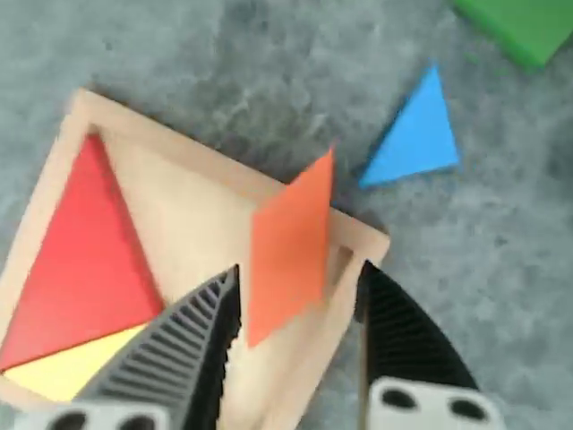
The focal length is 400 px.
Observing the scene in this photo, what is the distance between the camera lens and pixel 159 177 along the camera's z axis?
148 mm

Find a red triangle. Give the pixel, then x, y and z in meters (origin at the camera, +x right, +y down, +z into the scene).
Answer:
[85, 251], at (-0.072, 0.013, 0.146)

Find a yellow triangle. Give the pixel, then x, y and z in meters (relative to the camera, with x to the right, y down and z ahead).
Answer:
(72, 372), at (-0.080, 0.059, 0.152)

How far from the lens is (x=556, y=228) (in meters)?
0.14

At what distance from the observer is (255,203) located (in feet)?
0.48

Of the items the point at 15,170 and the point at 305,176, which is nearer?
the point at 305,176

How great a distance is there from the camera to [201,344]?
0.09m

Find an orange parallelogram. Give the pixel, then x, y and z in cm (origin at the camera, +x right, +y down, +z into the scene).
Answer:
(286, 242), at (0.0, 0.9, 13.2)

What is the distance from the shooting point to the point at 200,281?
0.15m

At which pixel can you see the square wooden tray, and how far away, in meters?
[201,154], 0.142 meters

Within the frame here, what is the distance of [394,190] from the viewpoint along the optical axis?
0.14 metres

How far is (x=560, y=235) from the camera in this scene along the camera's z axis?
5.55 inches

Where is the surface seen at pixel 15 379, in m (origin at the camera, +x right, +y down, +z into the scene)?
(-0.103, 0.063, 0.154)

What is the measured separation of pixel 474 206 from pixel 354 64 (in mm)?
65

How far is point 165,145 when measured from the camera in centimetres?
14.3

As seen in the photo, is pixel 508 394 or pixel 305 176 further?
pixel 508 394

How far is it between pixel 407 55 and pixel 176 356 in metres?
0.12

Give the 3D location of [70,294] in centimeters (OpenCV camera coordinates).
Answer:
(-7.8, 2.9, 14.8)

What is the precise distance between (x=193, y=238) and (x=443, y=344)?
93 mm

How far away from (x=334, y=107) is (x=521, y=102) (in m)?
0.06
